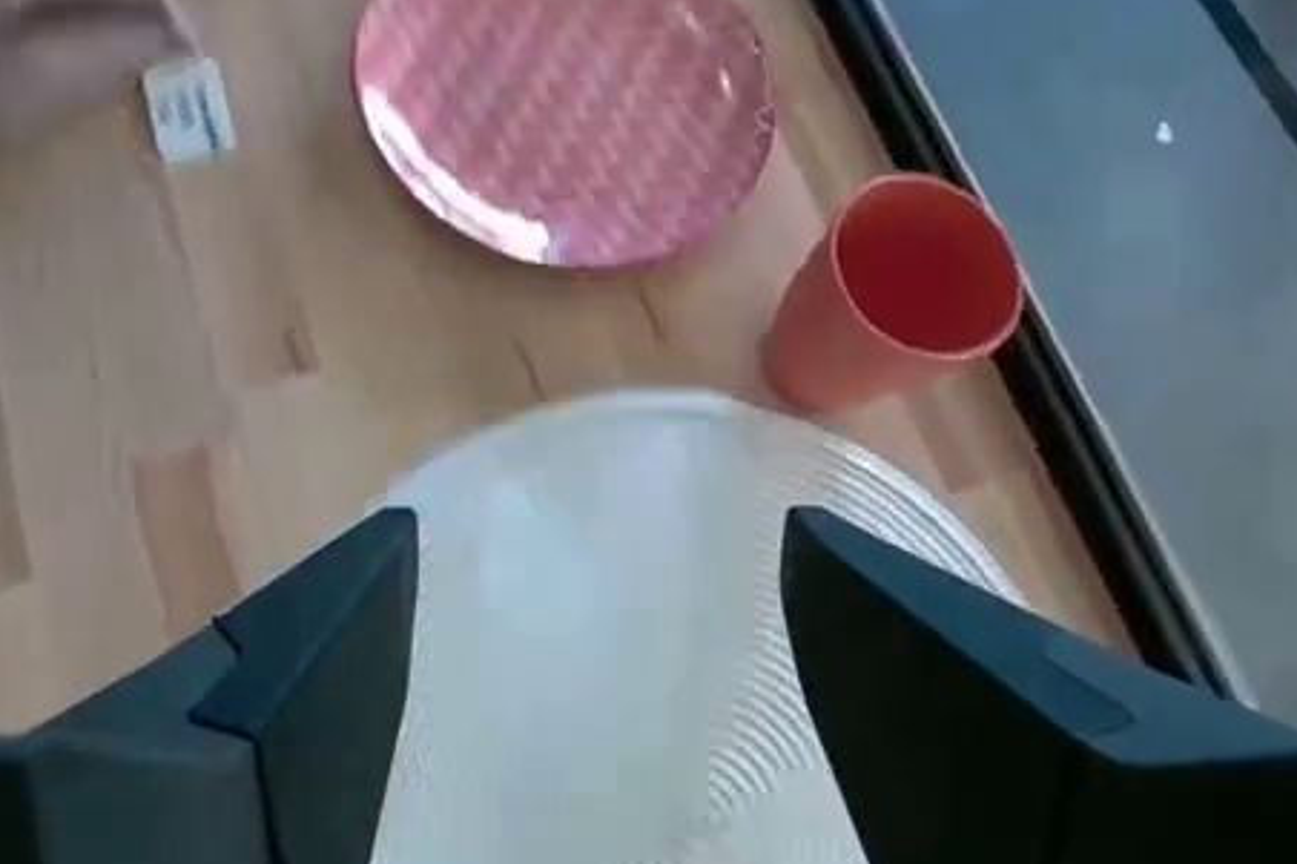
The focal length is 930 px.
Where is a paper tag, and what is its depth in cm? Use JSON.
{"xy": [185, 90], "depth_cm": 45.0}
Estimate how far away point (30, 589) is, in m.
0.364
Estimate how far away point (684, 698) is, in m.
0.387
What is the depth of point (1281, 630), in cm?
133.4
